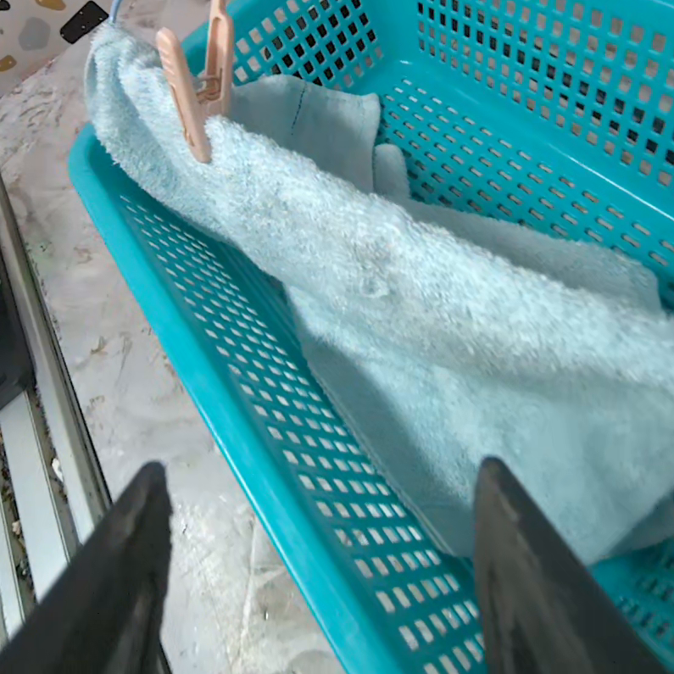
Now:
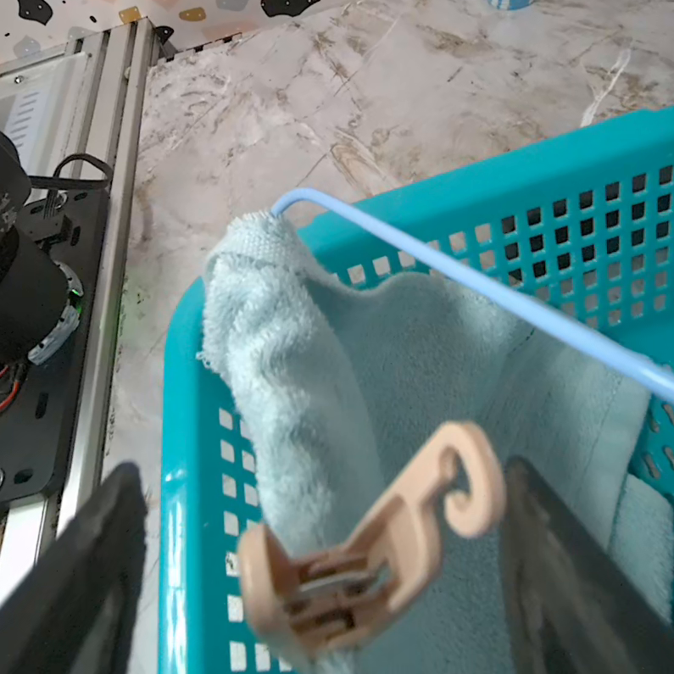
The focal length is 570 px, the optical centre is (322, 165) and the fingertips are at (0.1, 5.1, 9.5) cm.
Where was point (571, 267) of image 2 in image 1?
[305, 53]
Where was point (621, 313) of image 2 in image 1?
[350, 76]
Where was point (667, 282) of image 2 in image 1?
[365, 46]
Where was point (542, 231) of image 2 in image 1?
[276, 33]
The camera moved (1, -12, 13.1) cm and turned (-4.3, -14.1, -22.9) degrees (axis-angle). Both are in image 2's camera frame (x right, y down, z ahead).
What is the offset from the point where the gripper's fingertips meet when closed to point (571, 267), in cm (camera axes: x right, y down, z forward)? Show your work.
Same point in image 1: (305, 53)
Lens distortion: small, but non-square pixels can throw off triangulation
Depth by eye: about 24.3 cm
Right of the camera: about 10.6 cm
Down from the camera: about 4.1 cm
From the fingertips = (right, down, depth) - fingertips = (10.6, 4.1, 24.3) - (0.1, 5.1, 9.5) = (10.5, -1.0, 14.8) cm
Between the fingers? no
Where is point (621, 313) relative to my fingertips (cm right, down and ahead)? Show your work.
Same point in image 1: (350, 76)
Lens distortion: small, but non-square pixels can throw off triangulation
Depth by eye: about 26.0 cm
Right of the camera: about 13.6 cm
Down from the camera: about 6.3 cm
From the fingertips = (right, down, depth) - fingertips = (13.6, 6.3, 26.0) - (0.1, 5.1, 9.5) = (13.5, 1.2, 16.5) cm
Between the fingers? no
